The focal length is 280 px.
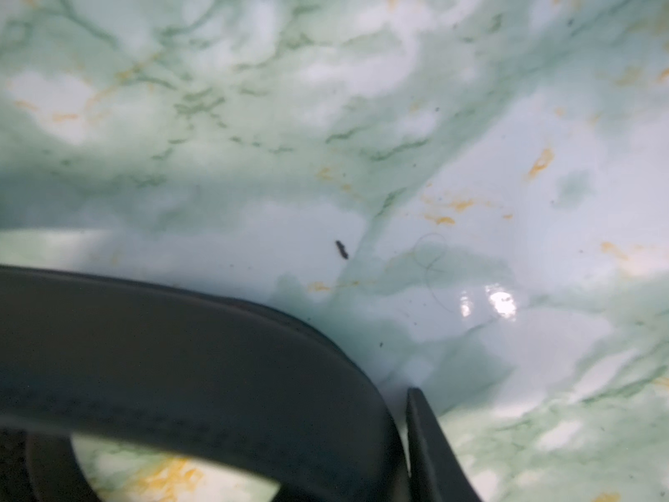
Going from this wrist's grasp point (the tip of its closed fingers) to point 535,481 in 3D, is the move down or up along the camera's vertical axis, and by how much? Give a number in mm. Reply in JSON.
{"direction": "down", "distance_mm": 31}

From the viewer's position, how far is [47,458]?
116 mm

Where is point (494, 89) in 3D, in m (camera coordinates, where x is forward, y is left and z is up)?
(0.067, -0.041, 0.039)

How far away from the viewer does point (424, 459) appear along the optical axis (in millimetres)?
66

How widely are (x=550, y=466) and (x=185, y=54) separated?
0.551 feet

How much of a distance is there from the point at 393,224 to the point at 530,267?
0.04 metres

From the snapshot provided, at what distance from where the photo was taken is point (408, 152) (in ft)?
0.24

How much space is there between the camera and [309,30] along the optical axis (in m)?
0.07

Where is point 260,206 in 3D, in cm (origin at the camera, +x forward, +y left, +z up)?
(8.4, 2.0, 1.2)

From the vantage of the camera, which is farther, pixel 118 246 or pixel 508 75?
pixel 118 246

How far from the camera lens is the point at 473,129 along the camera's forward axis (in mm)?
70

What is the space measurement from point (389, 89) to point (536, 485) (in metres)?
0.14

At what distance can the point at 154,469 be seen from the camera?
116mm

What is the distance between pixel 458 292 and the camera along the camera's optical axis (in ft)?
0.27

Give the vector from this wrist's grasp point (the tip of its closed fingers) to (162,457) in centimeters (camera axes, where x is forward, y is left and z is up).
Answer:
(1.9, 7.6, -2.2)

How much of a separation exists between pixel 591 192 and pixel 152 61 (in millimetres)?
123

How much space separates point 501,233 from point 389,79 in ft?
0.17

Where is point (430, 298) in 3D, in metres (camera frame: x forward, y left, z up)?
(0.084, -0.030, -0.013)

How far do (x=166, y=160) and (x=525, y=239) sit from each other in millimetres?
104

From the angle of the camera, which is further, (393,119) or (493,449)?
(493,449)

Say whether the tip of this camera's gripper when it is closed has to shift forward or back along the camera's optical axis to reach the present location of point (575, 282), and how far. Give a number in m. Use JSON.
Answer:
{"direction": "back", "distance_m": 0.019}

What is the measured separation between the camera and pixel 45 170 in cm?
9.0

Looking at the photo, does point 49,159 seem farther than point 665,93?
Yes

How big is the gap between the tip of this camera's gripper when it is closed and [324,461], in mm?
39

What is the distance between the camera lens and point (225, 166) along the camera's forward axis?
83 millimetres
